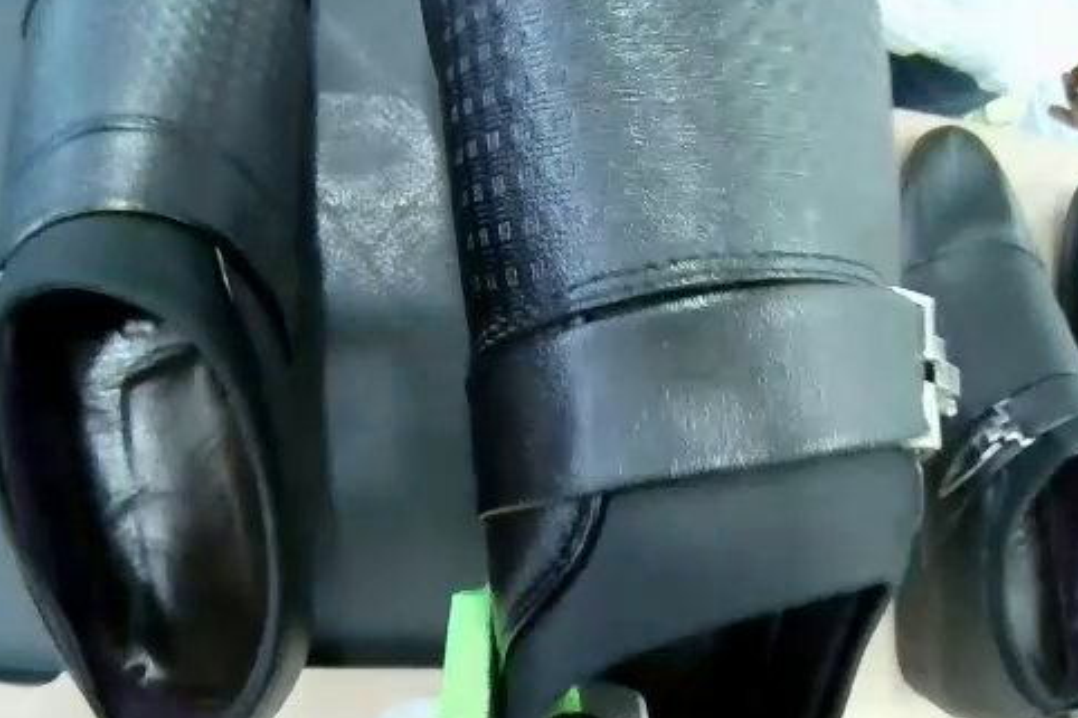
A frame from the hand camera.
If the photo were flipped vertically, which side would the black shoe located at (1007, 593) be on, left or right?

right

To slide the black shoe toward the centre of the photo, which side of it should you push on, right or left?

right

